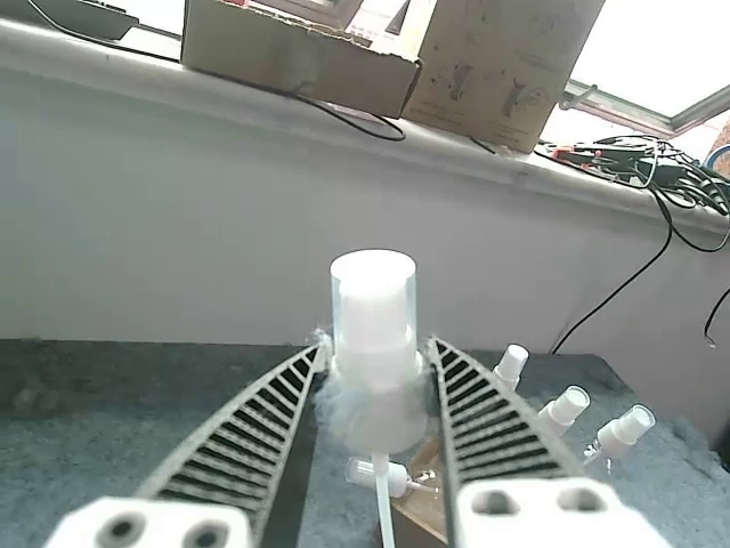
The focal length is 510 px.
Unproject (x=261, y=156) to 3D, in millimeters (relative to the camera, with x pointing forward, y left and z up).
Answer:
(474, 96, 109)

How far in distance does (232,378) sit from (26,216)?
0.742ft

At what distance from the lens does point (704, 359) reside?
2.978 feet

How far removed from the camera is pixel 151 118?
425mm

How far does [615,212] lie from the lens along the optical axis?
2.177ft

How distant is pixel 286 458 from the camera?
9.6 centimetres

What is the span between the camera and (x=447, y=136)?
0.513 m

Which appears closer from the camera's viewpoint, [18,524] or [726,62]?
[18,524]

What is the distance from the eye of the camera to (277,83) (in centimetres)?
41.4

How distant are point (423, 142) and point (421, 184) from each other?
0.190 feet

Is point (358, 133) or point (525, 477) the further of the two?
point (358, 133)

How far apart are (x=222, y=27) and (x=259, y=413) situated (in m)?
0.348

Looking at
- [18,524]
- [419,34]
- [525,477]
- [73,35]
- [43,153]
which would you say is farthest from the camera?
[419,34]

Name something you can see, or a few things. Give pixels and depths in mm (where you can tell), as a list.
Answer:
- cluttered window sill (343,109)
- white wall (172,240): 481 mm
- capped bottles (565,404): 377 mm

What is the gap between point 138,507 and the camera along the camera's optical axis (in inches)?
2.98

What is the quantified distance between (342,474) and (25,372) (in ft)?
0.939

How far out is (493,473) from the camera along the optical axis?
0.290 feet

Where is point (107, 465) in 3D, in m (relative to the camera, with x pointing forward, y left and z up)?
(0.385, 0.192, -0.142)
